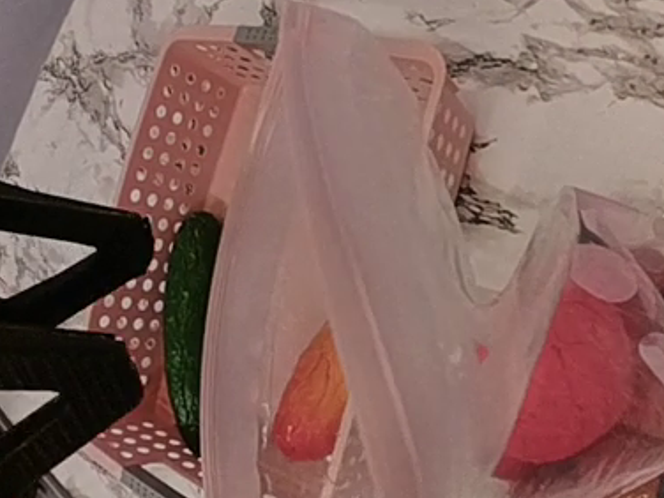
[request] At what distance from the camera does the surface at (x=2, y=378) appear?
1) 2 centimetres
2) 10 centimetres
3) 5 centimetres
[reply] 2
[request] More than 70 centimetres between the camera and the surface at (x=226, y=0)?
1) Yes
2) No
[reply] 2
[request] Between the surface at (x=113, y=440) and the surface at (x=110, y=223), which is further from where the shot was taken?
1) the surface at (x=110, y=223)
2) the surface at (x=113, y=440)
[reply] 2
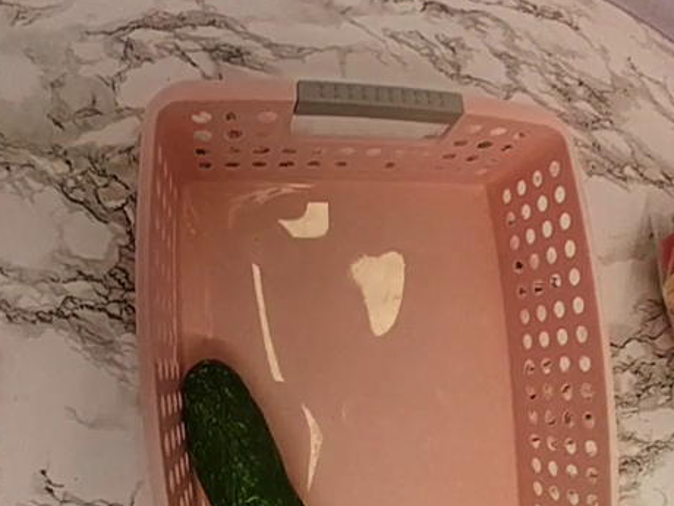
[request] At what distance from the camera does the surface at (x=134, y=49) appear?
1) 28 centimetres
2) 15 centimetres
[reply] 1
[request] More than 50 centimetres between the camera and the surface at (x=69, y=82)?
1) Yes
2) No
[reply] 2
[request] Between the surface at (x=491, y=188) and the surface at (x=112, y=204), which is further from where the shot was taken?
1) the surface at (x=491, y=188)
2) the surface at (x=112, y=204)
[reply] 1
